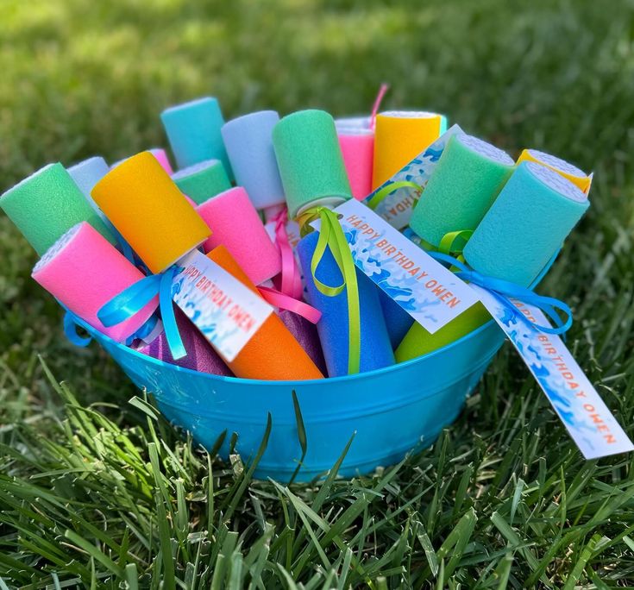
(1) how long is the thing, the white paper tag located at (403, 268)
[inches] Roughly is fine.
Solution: About 5 inches
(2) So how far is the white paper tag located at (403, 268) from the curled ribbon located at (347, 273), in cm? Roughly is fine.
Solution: About 4 centimetres
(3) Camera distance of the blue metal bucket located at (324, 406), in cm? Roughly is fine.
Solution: About 72 centimetres
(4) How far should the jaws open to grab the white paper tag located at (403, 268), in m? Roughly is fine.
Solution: About 0.04 metres
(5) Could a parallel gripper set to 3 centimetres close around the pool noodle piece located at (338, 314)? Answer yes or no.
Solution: No
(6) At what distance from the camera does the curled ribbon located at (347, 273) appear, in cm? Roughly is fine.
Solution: About 73 centimetres
